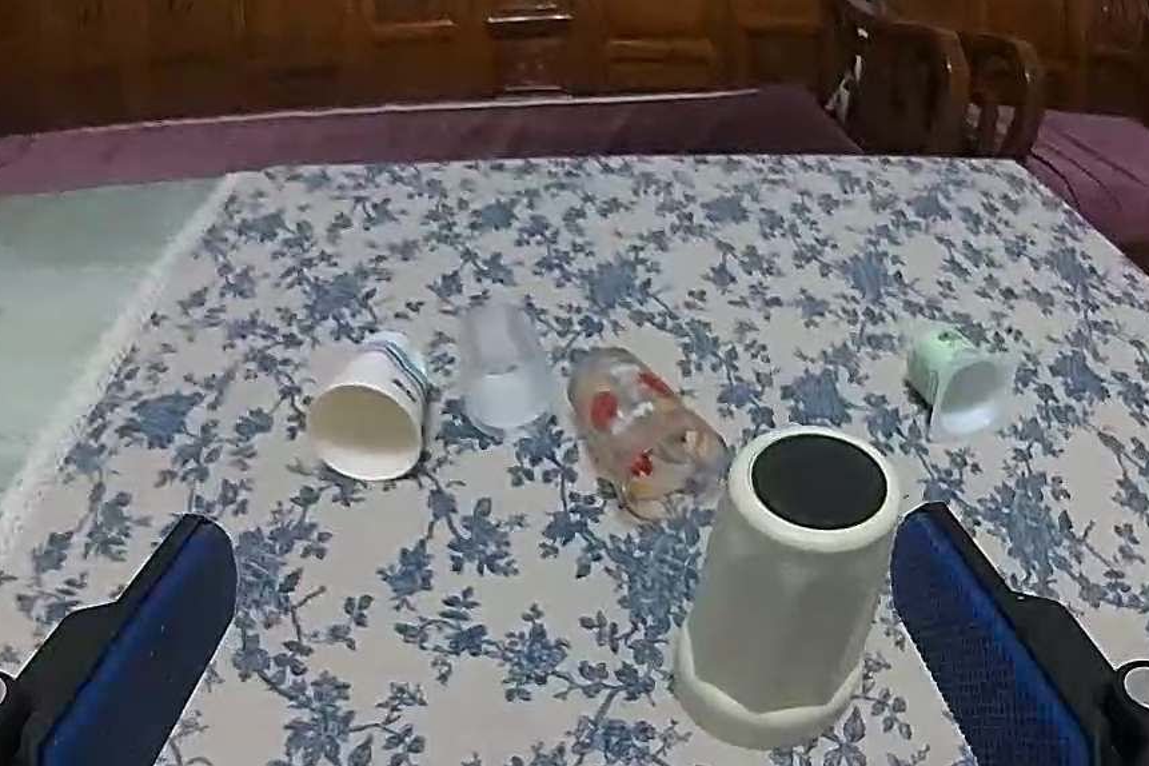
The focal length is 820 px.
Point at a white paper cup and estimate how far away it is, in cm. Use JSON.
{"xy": [375, 409], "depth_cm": 47.0}
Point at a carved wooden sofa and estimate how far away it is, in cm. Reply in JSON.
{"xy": [435, 8], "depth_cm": 150.6}
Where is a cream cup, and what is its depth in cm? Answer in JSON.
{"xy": [789, 589], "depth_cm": 28.1}
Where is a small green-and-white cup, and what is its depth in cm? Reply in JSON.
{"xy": [958, 382], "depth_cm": 49.7}
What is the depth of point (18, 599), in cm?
37.8
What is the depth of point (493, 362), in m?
0.525
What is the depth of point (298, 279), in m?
0.708
